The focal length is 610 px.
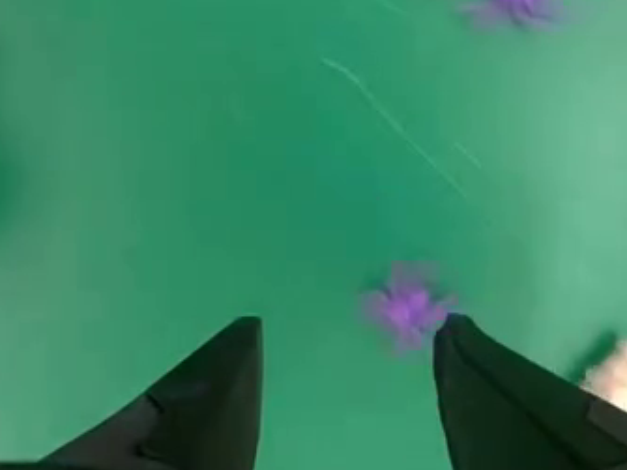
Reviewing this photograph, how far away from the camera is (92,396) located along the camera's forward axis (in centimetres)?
21.6

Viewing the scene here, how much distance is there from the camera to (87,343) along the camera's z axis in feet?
0.703

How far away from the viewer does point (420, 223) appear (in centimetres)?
19.7

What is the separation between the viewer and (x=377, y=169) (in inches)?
7.71

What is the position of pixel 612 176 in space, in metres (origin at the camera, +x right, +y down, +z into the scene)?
(0.091, -0.018, 0.188)

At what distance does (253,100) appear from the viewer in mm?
198

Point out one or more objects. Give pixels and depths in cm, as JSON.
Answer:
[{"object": "lone purple spider", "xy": [407, 304], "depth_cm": 20.0}]

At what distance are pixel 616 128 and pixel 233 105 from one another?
0.390 feet

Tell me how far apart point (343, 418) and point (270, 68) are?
0.391 feet

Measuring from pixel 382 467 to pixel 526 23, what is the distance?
0.150 meters

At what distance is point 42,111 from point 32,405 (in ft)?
0.351

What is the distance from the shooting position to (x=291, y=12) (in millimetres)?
193

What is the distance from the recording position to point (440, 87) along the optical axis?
0.191 meters

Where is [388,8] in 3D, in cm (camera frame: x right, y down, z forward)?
(2.3, -7.0, 18.9)

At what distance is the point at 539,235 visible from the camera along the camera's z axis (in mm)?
193
